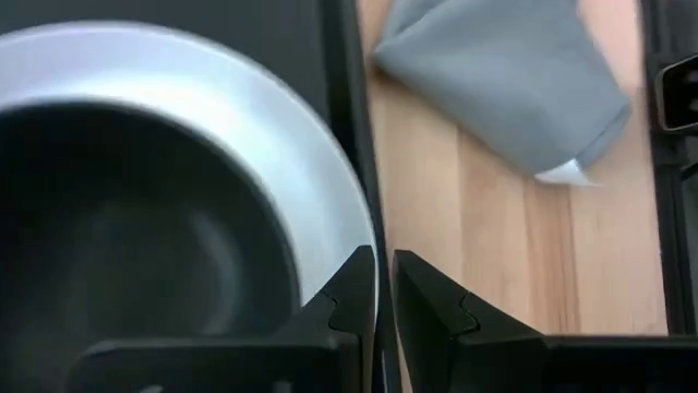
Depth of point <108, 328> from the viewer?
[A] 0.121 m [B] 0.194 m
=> B
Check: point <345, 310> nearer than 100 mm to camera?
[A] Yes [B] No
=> A
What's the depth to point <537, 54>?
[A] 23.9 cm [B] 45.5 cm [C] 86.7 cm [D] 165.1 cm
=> A
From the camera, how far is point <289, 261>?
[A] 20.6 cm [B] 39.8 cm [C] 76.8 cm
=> A
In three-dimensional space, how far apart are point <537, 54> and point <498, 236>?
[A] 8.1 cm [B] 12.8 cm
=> B
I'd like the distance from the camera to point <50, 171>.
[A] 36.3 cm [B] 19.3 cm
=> B
